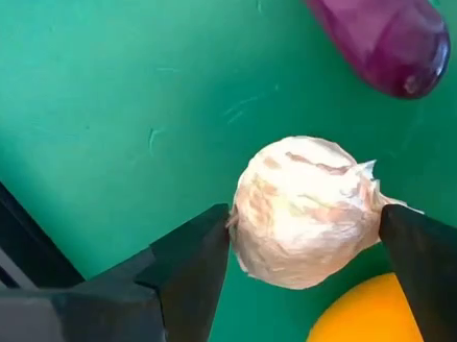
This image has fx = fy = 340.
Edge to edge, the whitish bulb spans 4.9 centimeters.
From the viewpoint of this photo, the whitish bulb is 10.1 centimeters away.
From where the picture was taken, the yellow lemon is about 10.8 centimeters away.
